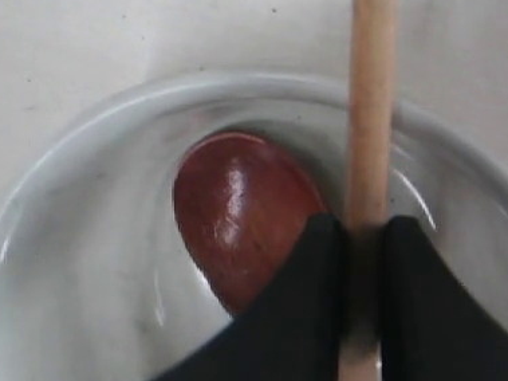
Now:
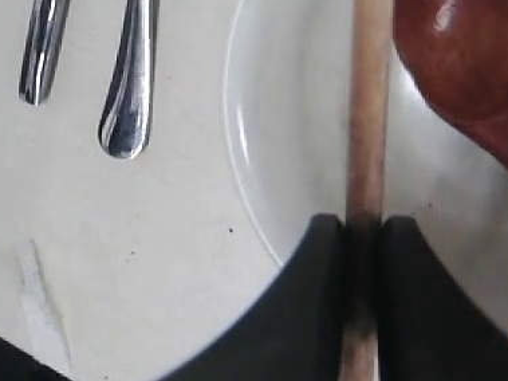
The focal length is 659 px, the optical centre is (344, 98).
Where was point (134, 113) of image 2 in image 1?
out of view
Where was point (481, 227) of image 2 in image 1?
out of view
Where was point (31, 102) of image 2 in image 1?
out of view
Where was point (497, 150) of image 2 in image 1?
hidden
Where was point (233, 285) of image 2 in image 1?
out of view
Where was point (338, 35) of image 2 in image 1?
[123, 237]
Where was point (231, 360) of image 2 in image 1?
on the gripper
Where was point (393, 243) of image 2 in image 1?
on the gripper
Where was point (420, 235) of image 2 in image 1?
on the gripper
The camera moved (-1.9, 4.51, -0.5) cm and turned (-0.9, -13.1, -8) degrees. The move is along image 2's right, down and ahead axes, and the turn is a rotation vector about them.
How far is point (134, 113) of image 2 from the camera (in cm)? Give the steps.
In image 1: out of view, so can't triangulate
Depth ≈ 23.8 cm
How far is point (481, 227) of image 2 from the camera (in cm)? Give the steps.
In image 1: out of view, so can't triangulate
Depth ≈ 20.0 cm
